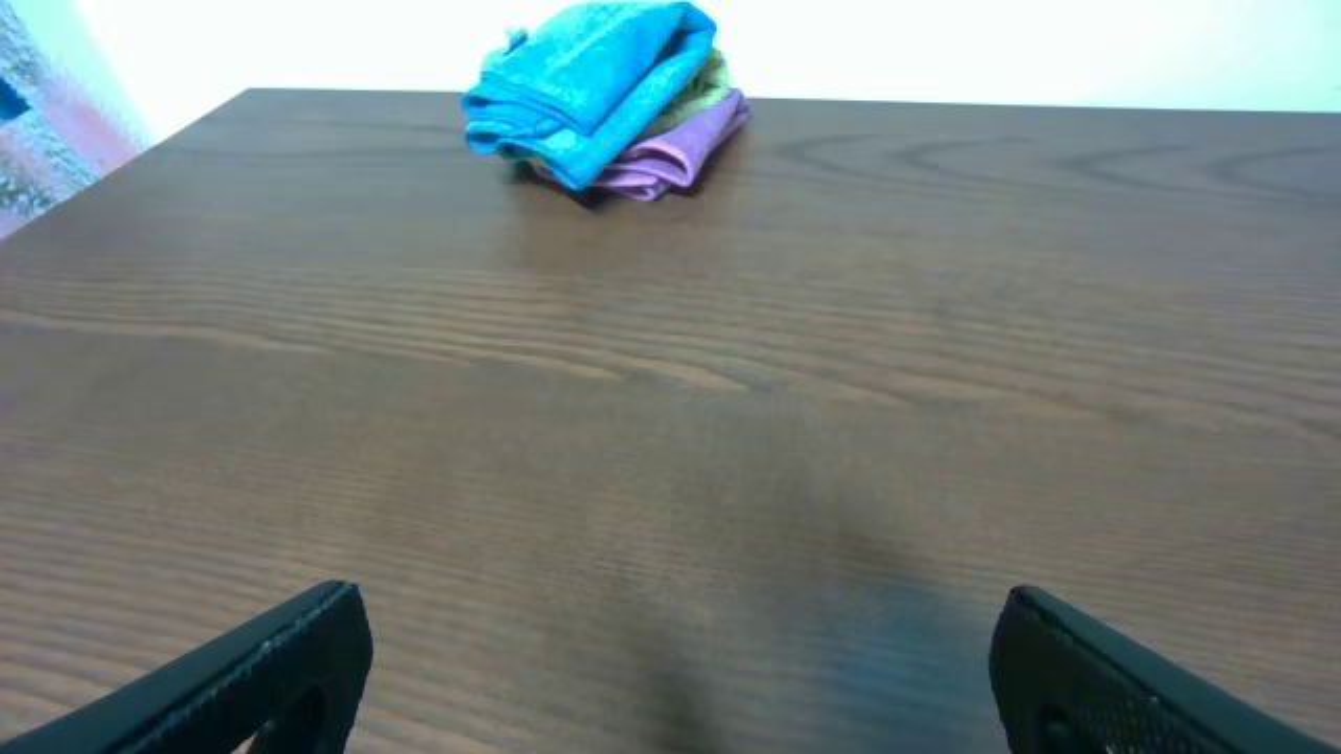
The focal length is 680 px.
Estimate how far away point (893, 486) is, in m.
0.280
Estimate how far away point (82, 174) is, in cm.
73.2
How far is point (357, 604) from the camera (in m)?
0.095
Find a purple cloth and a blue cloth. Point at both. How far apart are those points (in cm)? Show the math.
Purple cloth: pixel (658, 164), depth ~ 44.4 cm
Blue cloth: pixel (570, 93), depth ~ 40.6 cm
Offset across the image ~ 6.0 cm
Depth offset = 44.4 - 40.6 = 3.8 cm
Distance = sqrt(offset across the image**2 + depth offset**2) = sqrt(6.0**2 + 3.8**2) = 7.1 cm
